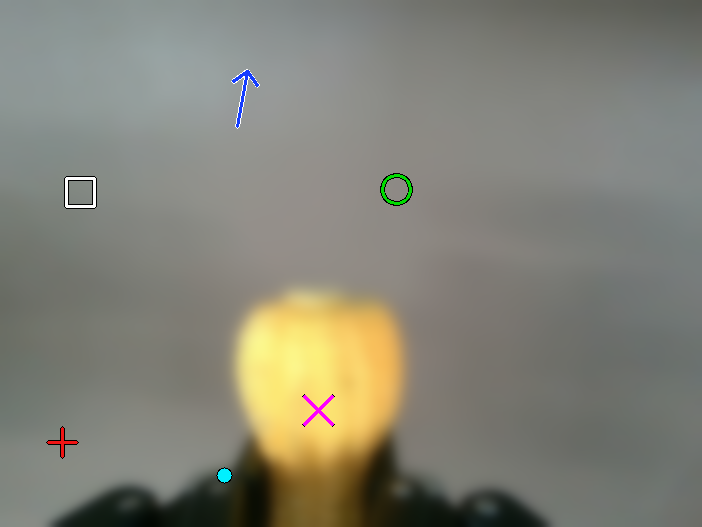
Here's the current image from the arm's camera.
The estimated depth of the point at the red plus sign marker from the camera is 0.477 meters.
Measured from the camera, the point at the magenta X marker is 0.125 meters away.
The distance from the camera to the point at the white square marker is 0.407 meters.
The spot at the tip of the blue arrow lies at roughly 0.367 meters from the camera.
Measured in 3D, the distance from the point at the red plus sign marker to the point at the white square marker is 0.250 meters.
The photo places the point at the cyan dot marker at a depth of 0.121 meters.
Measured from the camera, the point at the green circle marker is 0.377 meters away.
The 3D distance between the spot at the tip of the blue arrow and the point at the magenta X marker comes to 0.309 meters.
